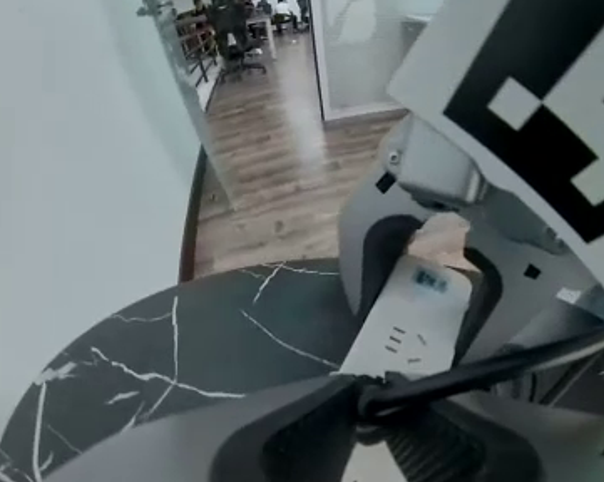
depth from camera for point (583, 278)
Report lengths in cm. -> 6.9 cm.
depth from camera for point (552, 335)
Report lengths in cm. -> 11.9 cm.
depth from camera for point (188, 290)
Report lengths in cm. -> 21.6 cm.
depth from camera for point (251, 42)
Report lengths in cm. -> 312.1 cm.
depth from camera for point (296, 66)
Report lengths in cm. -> 302.9 cm.
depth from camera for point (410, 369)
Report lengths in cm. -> 11.8 cm.
